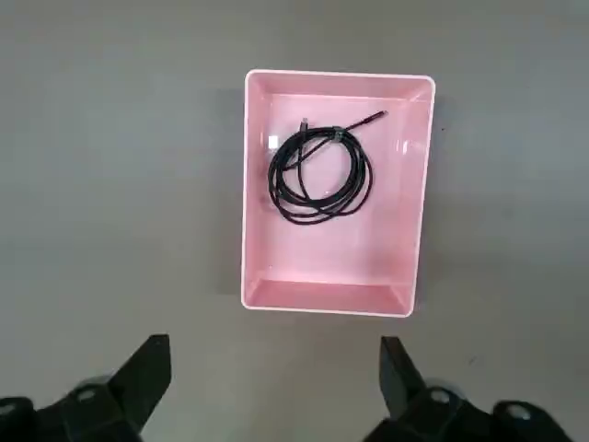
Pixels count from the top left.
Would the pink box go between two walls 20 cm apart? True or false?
false
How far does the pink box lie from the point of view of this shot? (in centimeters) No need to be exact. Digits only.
55
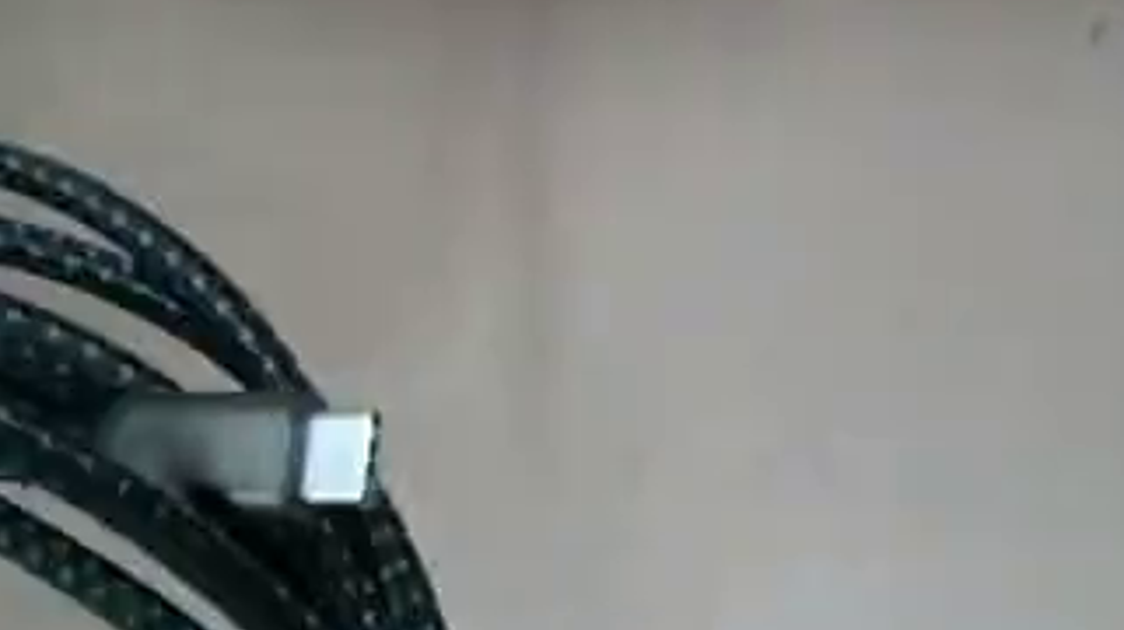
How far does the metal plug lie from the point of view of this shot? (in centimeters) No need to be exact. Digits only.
14
